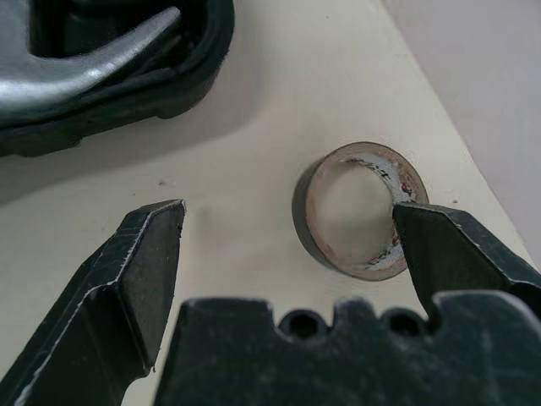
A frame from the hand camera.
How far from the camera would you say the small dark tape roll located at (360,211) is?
0.132 m
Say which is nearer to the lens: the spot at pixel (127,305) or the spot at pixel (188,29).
the spot at pixel (127,305)
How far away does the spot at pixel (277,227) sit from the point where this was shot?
0.125 m
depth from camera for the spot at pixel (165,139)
0.119 m
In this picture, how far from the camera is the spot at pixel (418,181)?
0.136 m
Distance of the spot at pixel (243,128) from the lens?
0.127 m
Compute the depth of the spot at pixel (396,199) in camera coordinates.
0.138 m
